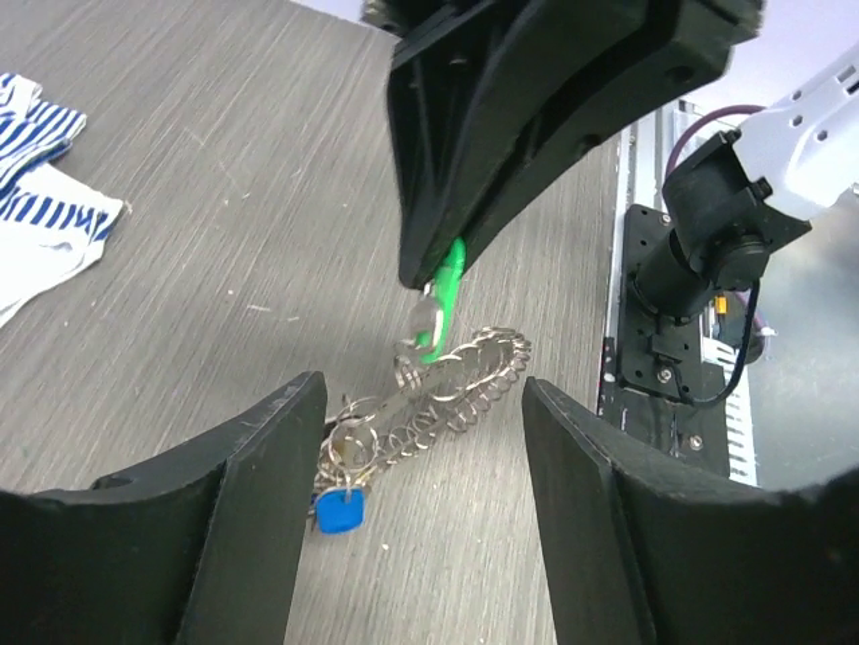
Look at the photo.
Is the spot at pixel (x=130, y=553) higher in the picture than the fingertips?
No
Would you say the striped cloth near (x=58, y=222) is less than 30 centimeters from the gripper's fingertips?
No
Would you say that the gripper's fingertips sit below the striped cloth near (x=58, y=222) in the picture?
Yes
